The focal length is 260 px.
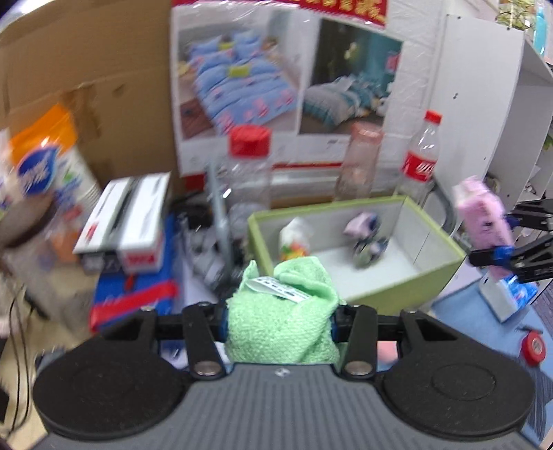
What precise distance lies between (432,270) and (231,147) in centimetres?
29.8

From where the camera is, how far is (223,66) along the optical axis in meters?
0.32

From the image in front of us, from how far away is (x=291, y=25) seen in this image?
0.31 metres

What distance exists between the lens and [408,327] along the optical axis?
81 millimetres

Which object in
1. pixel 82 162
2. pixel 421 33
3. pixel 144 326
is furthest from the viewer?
pixel 421 33

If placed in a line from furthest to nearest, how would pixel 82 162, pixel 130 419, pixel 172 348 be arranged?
pixel 82 162, pixel 172 348, pixel 130 419

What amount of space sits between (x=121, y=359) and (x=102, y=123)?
1.350ft

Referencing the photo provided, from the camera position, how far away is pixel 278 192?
0.42 m

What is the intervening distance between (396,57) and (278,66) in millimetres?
245

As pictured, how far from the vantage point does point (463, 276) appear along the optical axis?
40.4 cm

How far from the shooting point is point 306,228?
1.221 ft

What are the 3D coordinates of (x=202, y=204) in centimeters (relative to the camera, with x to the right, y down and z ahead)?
(-14.4, -4.6, 43.9)

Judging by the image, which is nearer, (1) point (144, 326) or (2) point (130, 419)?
(2) point (130, 419)

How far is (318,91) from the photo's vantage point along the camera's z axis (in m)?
0.40

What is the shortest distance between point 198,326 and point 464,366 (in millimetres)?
85

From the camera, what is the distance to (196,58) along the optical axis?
0.971 feet

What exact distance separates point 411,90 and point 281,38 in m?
0.31

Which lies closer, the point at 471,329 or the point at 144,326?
the point at 144,326

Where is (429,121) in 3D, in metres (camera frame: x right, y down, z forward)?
(0.250, -0.188, 0.365)

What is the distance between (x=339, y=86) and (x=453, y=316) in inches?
17.52

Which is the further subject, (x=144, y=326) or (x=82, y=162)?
(x=82, y=162)

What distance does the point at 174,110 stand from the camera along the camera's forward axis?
33.3cm

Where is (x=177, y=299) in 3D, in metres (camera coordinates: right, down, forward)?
(-0.120, 0.077, 0.265)
